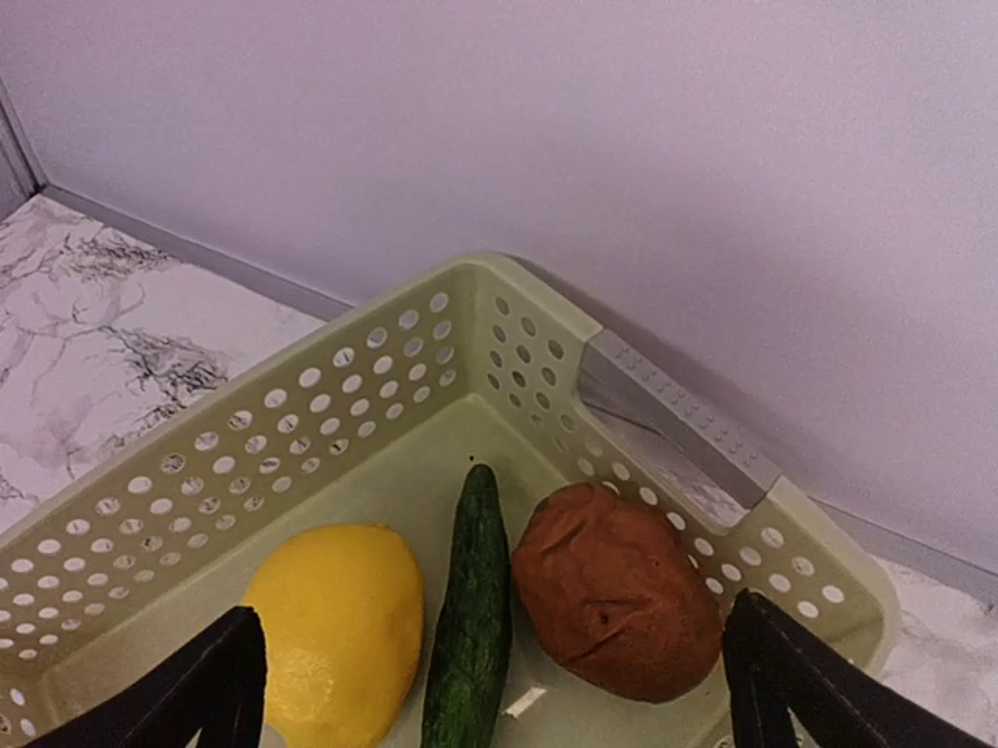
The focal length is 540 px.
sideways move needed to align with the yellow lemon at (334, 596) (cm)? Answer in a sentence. Seen from the wrist camera, the yellow lemon at (334, 596) is offset from the fingertips by 4.6 cm to the left.
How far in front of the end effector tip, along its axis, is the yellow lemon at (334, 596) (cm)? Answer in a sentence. The along-axis distance from the fingertips to the yellow lemon at (334, 596) works out to 4.1 cm.
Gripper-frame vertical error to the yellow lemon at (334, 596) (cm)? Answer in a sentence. The gripper's vertical error to the yellow lemon at (334, 596), expressed in its own frame, is 3.7 cm down.
